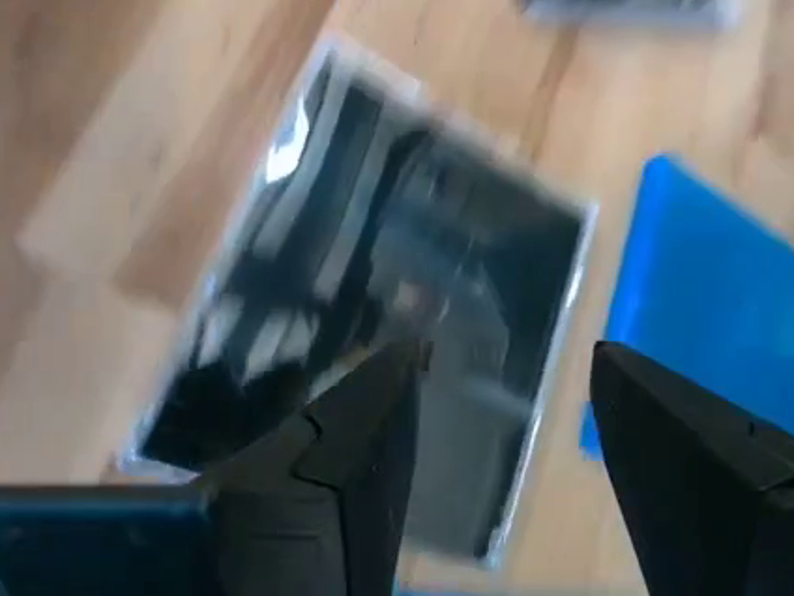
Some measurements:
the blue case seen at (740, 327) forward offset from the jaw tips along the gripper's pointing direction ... 17.2 cm
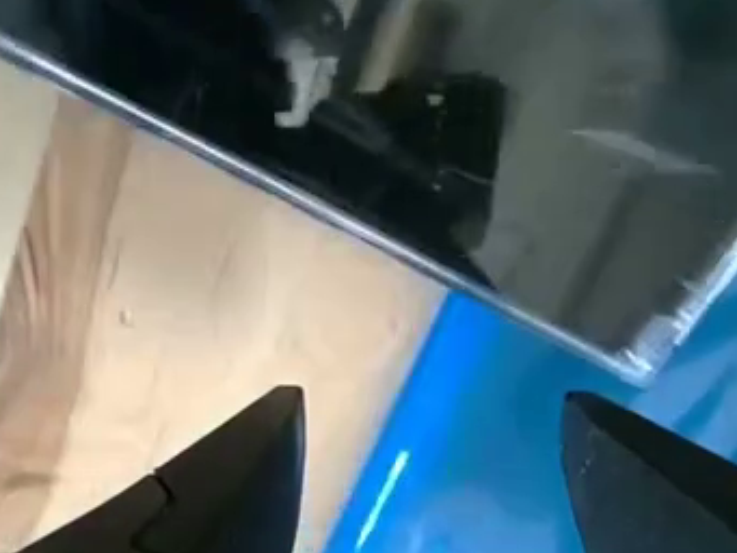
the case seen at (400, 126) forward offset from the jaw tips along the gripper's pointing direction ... 2.4 cm
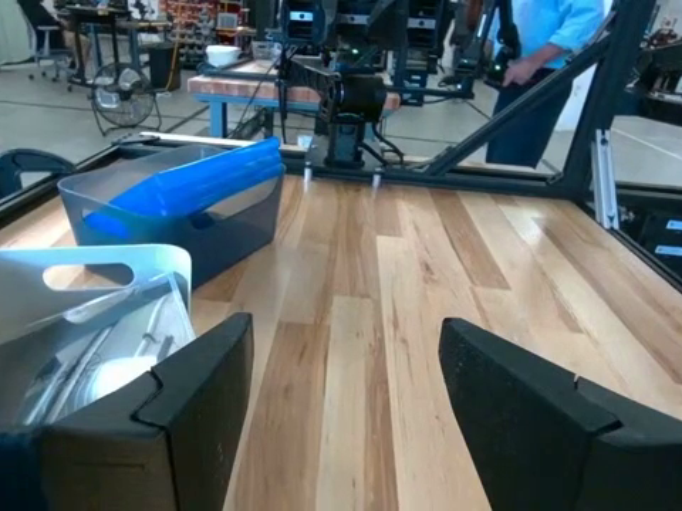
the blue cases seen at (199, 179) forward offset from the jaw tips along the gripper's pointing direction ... 31.0 cm
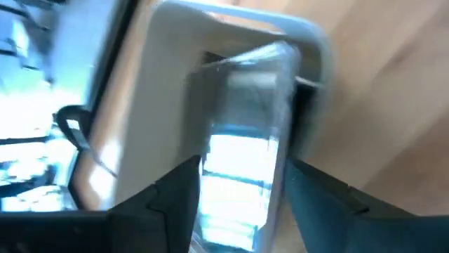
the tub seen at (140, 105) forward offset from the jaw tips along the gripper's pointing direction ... 9.6 cm
